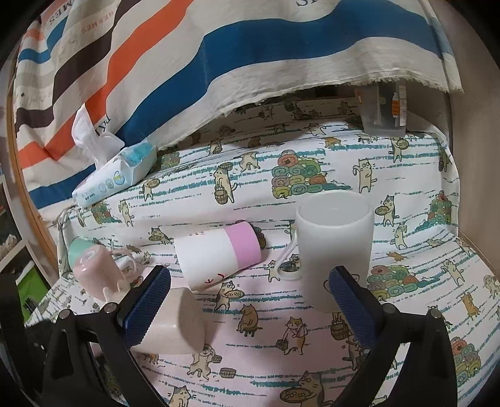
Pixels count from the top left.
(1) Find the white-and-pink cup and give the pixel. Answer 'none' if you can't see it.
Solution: (219, 257)
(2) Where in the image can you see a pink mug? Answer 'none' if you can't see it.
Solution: (98, 272)
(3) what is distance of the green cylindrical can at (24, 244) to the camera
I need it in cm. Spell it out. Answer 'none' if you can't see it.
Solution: none
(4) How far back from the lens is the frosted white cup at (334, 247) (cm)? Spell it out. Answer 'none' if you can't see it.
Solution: fourteen centimetres
